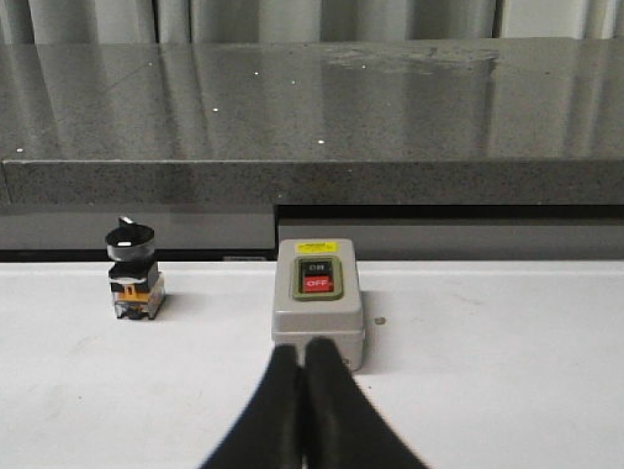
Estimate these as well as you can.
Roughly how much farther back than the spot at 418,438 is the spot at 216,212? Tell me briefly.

It's 17.6 cm farther away.

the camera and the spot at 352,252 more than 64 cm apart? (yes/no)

no

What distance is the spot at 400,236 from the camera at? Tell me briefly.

53.1 cm or so.

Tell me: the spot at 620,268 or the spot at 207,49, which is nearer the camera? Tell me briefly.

Going with the spot at 620,268.

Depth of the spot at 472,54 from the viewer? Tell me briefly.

The spot at 472,54 sits about 90.7 cm away.

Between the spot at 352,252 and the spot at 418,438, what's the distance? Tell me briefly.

I get 14.3 cm.

